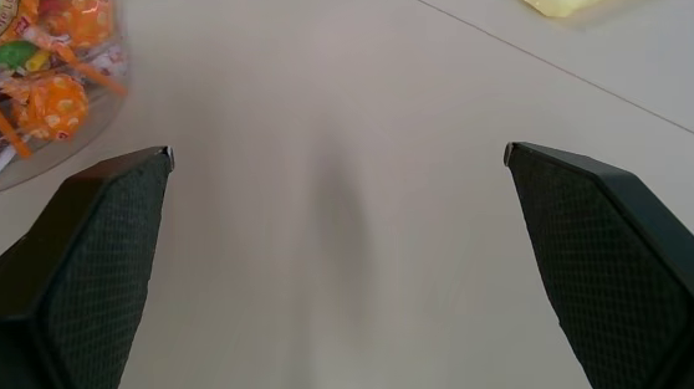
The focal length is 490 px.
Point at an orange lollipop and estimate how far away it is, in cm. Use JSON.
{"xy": [55, 111], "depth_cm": 17.0}
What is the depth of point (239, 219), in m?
0.18
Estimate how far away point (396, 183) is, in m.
0.20
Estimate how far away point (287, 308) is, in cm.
15.5
